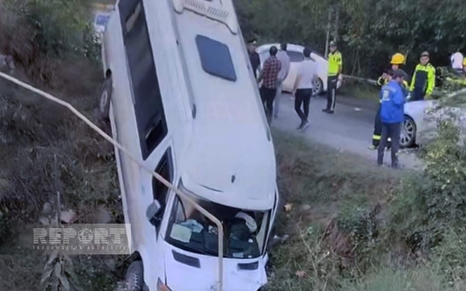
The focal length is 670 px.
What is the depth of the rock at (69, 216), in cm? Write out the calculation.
Endpoints: (60, 216), (77, 216)
Real size ≈ 26.7 cm
Size in pixels = 77 − 60 = 17 px
Distance from the camera = focal length × real size ÷ size in pixels = 670 × 26.7 ÷ 17 = 1052.3 cm
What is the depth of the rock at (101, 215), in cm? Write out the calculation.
Endpoints: (92, 218), (111, 218)
Real size ≈ 30.1 cm
Size in pixels = 111 − 92 = 19 px
Distance from the camera = focal length × real size ÷ size in pixels = 670 × 30.1 ÷ 19 = 1061.4 cm
